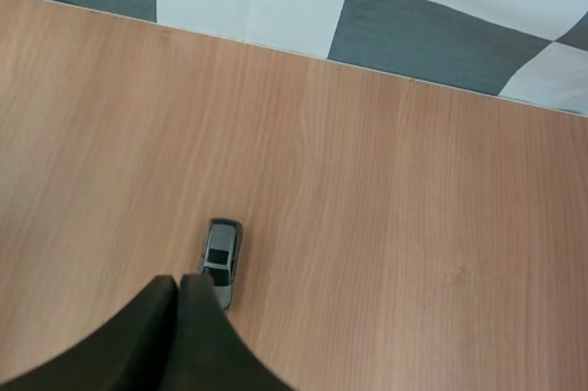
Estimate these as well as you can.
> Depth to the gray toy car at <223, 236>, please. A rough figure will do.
35 centimeters
